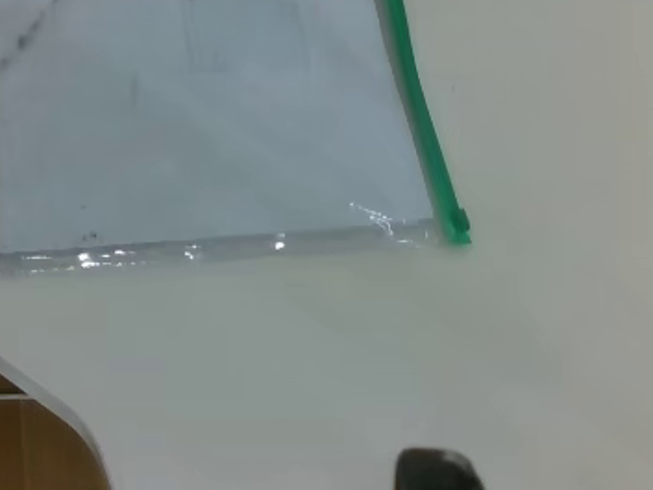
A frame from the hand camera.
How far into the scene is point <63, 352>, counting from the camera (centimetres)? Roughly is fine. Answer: 50 cm
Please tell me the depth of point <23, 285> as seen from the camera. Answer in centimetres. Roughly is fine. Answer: 51 cm
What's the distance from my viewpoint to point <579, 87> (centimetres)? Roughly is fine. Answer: 62 cm
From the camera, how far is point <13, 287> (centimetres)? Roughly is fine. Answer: 51 cm
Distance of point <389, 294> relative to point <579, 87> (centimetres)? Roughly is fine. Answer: 17 cm
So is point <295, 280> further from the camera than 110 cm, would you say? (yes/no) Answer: no
